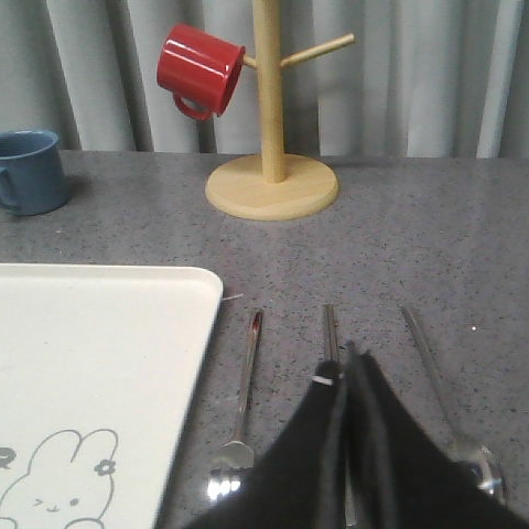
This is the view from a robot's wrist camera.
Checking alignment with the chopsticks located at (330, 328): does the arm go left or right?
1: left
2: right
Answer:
1: left
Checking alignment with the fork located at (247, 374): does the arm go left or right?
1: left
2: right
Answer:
1: left
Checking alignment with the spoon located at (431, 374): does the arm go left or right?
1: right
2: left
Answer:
1: right
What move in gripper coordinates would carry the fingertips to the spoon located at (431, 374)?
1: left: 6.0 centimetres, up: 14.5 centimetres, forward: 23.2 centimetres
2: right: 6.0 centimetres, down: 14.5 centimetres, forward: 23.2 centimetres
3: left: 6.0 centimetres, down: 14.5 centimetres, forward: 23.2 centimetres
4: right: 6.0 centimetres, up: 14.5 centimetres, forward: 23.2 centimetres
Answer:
2: right: 6.0 centimetres, down: 14.5 centimetres, forward: 23.2 centimetres
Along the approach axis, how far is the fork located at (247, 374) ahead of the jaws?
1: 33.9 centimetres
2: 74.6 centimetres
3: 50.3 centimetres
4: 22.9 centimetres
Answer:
4: 22.9 centimetres
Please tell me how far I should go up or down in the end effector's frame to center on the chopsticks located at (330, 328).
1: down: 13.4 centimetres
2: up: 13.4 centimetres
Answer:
1: down: 13.4 centimetres
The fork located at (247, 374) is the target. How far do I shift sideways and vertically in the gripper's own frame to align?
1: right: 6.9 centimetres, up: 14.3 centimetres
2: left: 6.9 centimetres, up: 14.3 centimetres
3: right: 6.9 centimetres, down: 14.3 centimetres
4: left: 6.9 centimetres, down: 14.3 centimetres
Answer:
4: left: 6.9 centimetres, down: 14.3 centimetres
